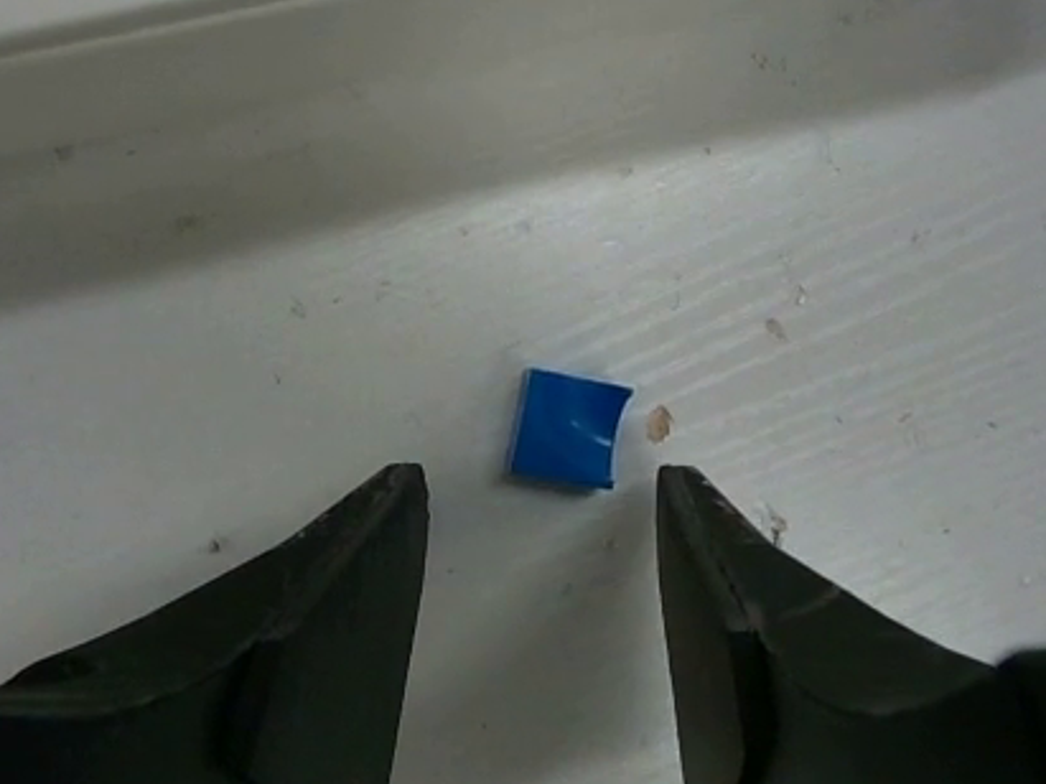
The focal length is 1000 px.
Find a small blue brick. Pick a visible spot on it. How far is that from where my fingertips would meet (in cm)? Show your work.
Where the fingertips would meet: at (554, 487), depth ≈ 14.9 cm
Small blue brick: at (568, 416), depth ≈ 15.0 cm
Forward = object depth − fingertip depth = 15.0 − 14.9 = 0.1 cm
Right of the fingertips ≈ 0.2 cm
Down from the fingertips ≈ -1.1 cm
Total distance = √(forward² + right² + down²) = √(0.1² + 0.2² + (-1.1)²) = 1.1 cm
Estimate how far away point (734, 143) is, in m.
0.159
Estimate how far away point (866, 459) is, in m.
0.164
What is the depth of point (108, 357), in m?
0.146
